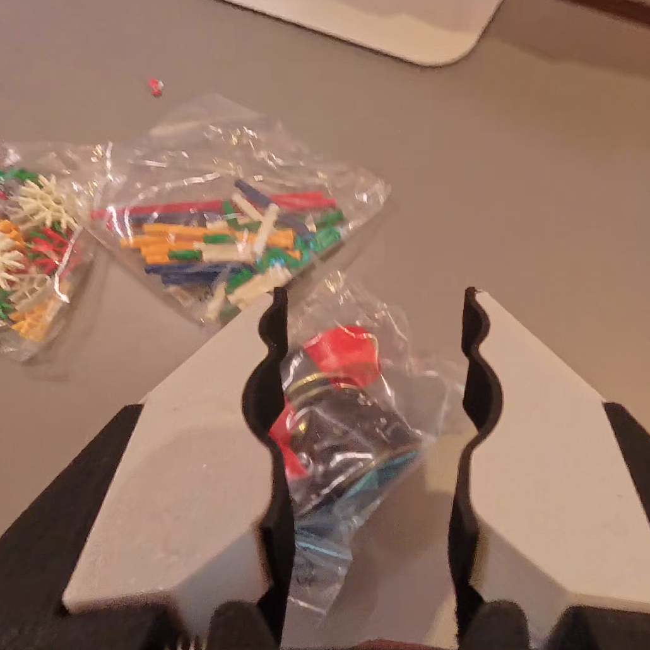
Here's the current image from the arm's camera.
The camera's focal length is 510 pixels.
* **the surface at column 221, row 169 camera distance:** 32.2 cm
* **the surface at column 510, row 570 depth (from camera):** 6.4 cm
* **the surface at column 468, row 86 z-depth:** 32.3 cm
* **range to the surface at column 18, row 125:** 37.0 cm
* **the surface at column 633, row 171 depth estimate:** 28.1 cm
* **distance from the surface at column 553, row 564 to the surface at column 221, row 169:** 30.2 cm
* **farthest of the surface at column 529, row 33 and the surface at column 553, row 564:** the surface at column 529, row 33
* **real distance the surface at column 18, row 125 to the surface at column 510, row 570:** 41.6 cm
